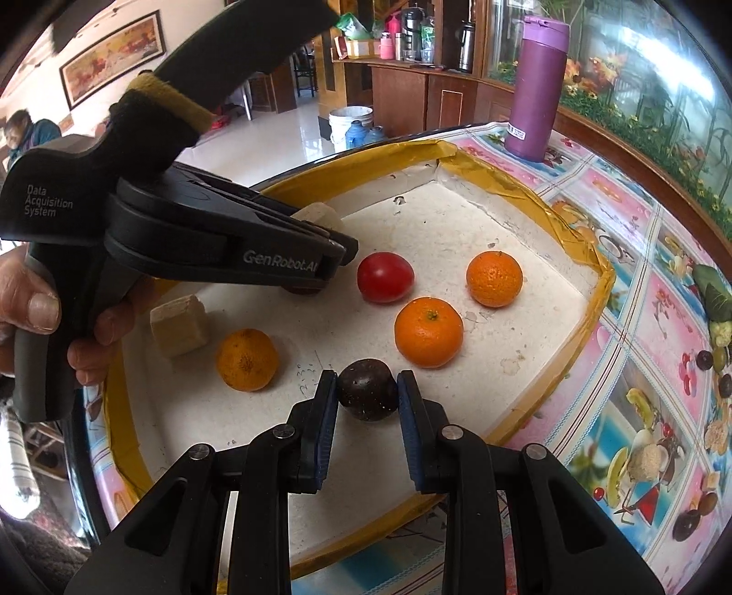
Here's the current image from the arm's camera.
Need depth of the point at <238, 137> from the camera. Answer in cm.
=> 242.1 cm
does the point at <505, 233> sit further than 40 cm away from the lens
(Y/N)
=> N
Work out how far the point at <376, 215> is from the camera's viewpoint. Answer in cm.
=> 21.5 cm
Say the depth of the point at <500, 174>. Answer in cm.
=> 18.3 cm
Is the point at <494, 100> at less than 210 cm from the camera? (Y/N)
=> Y
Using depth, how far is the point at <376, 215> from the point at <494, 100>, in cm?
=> 125.5 cm
